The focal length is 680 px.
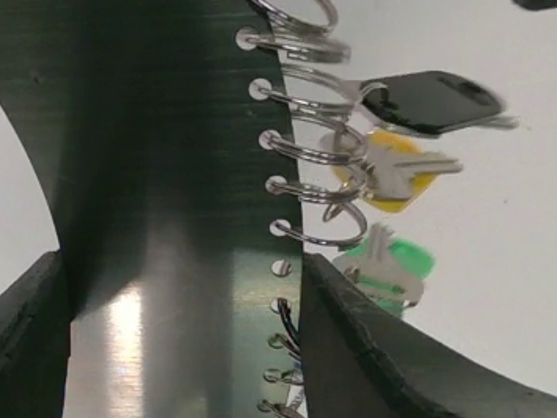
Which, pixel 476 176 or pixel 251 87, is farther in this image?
pixel 476 176

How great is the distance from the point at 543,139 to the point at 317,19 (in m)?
0.131

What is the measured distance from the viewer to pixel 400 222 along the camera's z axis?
377 mm

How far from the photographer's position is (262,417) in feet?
0.493

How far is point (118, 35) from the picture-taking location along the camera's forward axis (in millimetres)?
116

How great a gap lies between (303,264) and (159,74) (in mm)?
46

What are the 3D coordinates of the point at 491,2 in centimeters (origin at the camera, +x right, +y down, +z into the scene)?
(9.8, -9.6, 32.4)

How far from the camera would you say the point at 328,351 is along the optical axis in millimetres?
106

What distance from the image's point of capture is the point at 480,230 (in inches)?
14.08

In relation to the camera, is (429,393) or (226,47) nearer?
(429,393)

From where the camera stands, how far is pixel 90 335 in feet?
0.472

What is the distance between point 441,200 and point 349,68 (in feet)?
0.279

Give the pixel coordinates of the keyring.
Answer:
(294,46)

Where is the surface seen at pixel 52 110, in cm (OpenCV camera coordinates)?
(-4.3, -1.8, 12.3)

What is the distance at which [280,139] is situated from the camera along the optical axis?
124 millimetres

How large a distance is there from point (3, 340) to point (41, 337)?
0.011 metres

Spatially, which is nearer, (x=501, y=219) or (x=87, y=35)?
(x=87, y=35)

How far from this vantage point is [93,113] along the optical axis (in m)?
0.123
